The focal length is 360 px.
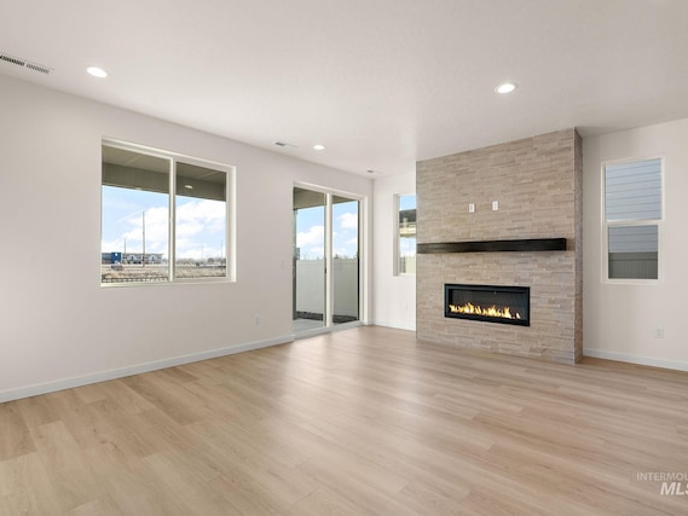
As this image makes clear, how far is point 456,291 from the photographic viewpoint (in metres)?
5.36

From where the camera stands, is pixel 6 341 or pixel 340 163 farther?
pixel 340 163

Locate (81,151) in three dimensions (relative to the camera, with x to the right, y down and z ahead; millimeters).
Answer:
(-2603, -1056, 3509)

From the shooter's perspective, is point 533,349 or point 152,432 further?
point 533,349

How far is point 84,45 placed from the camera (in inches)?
104

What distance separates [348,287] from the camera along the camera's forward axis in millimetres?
6776

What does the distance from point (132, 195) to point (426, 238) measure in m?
4.05

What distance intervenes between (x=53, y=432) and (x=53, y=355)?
105cm

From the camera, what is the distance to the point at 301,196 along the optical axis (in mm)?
5964

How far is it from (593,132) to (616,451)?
12.4 ft

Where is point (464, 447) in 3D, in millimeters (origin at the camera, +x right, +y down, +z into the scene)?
(797, 1253, 2387)

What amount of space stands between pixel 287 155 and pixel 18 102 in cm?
309

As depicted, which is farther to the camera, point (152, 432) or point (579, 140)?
point (579, 140)

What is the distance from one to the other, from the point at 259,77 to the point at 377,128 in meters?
1.68

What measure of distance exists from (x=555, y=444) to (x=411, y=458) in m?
1.02

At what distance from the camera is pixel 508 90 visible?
335cm

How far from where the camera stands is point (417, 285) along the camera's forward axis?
5758 mm

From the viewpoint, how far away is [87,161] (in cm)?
355

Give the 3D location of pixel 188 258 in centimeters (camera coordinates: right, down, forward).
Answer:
(-196, 0, 446)

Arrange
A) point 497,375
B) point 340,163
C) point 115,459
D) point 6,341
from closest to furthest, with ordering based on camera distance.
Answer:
1. point 115,459
2. point 6,341
3. point 497,375
4. point 340,163

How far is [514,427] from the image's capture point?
2.69 metres

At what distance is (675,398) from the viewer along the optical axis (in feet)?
10.8

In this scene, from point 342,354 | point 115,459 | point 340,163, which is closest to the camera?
point 115,459
